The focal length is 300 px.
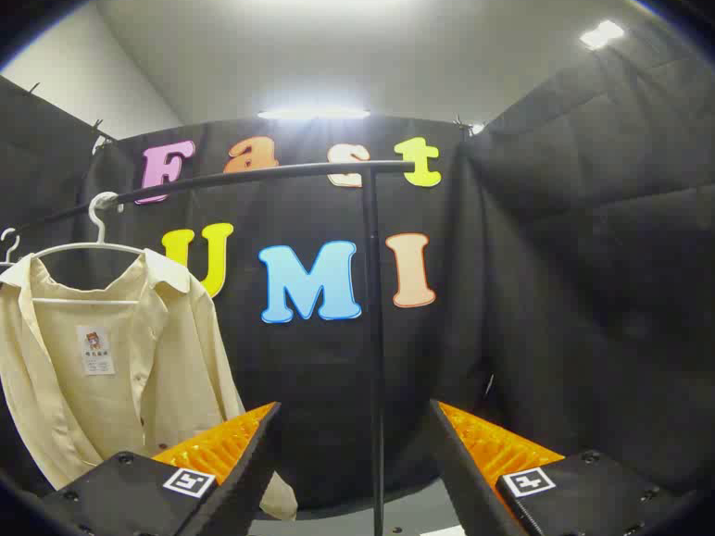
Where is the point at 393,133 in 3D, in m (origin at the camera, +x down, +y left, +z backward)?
(-0.703, -0.162, -1.232)

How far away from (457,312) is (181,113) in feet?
11.557

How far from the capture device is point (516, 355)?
34.22 inches

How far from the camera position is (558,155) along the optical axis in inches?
27.09

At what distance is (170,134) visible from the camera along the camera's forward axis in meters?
1.078

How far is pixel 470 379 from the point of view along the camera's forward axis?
1078 millimetres

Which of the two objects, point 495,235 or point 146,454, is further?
point 495,235

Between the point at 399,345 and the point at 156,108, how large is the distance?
10.905ft

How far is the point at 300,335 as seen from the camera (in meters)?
1.039

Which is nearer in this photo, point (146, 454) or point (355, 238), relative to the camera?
point (146, 454)

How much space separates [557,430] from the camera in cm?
61.4

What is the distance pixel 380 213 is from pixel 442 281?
38.8 centimetres

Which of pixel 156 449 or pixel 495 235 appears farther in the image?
pixel 495 235

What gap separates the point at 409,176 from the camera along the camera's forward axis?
46.96 inches

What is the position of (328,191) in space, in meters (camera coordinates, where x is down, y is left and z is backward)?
(-0.341, 0.113, -1.120)

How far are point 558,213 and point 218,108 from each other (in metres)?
3.252

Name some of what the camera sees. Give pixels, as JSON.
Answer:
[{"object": "shirt", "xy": [106, 378]}]

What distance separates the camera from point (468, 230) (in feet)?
3.715
